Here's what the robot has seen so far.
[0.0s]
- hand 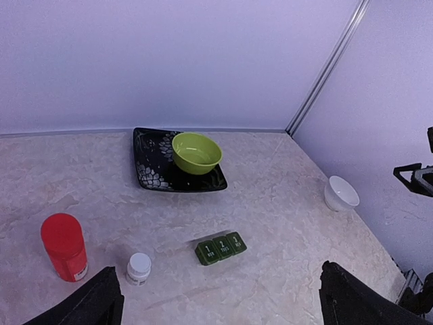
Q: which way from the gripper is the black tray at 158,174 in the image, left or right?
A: left
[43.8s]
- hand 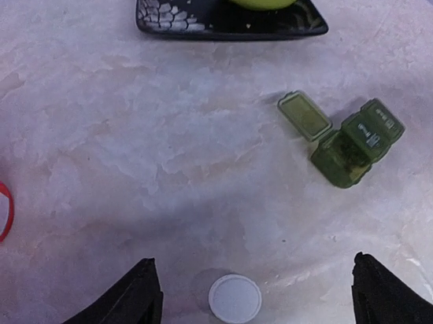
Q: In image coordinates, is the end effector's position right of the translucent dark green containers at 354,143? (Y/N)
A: N
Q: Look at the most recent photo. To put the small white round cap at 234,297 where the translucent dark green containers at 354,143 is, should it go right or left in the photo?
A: right
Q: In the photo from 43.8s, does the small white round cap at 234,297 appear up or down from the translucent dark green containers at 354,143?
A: down
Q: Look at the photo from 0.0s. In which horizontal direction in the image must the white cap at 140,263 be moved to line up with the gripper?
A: right
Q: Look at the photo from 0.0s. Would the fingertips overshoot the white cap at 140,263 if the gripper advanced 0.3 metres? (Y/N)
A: Y
